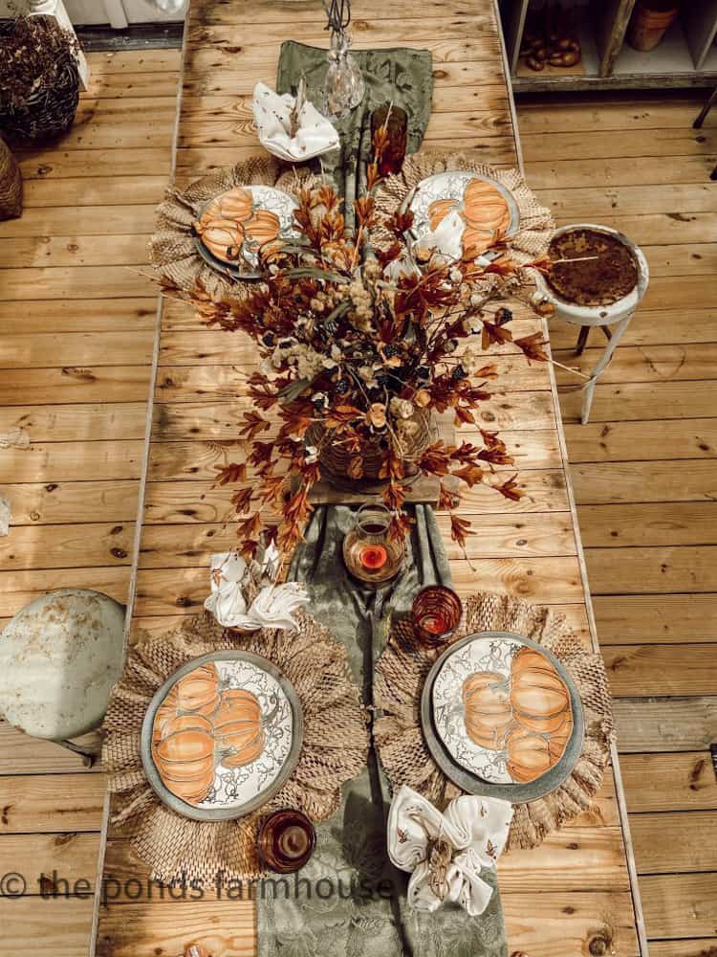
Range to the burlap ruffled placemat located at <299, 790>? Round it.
6 feet.

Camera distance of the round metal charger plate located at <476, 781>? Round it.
6 feet.

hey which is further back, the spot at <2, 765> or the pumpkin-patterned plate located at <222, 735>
The spot at <2, 765>.

